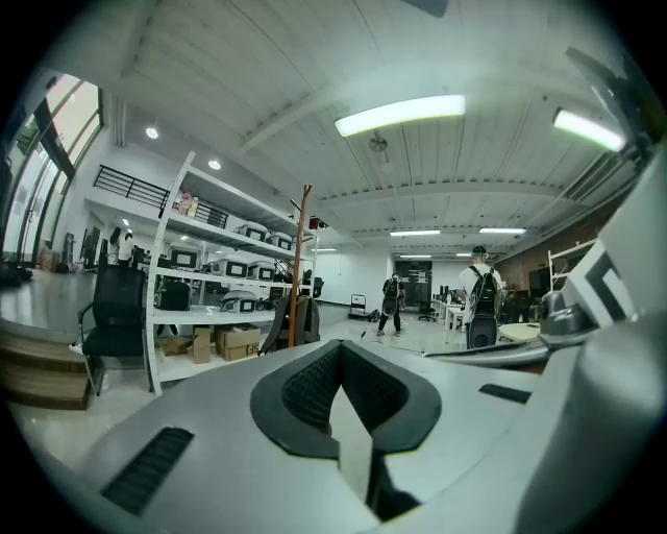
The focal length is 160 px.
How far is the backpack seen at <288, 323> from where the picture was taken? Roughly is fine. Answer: roughly 0.9 meters
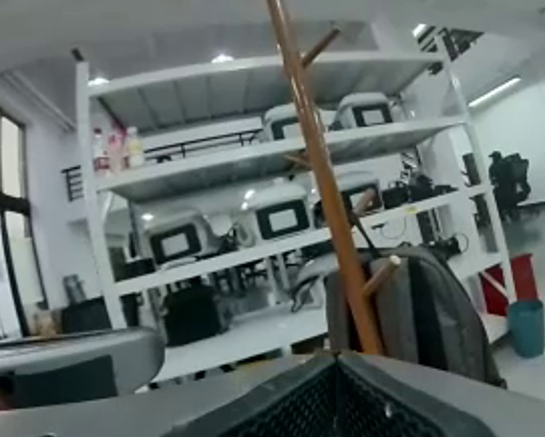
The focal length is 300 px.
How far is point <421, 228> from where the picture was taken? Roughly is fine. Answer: roughly 3.9 meters
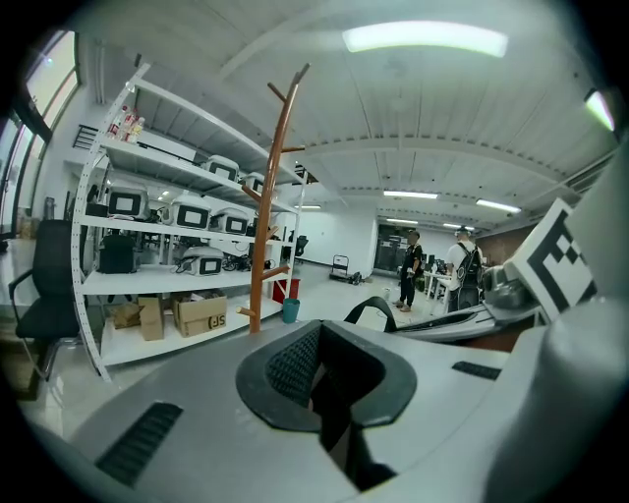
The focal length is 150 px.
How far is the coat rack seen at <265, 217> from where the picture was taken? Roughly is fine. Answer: roughly 0.4 meters
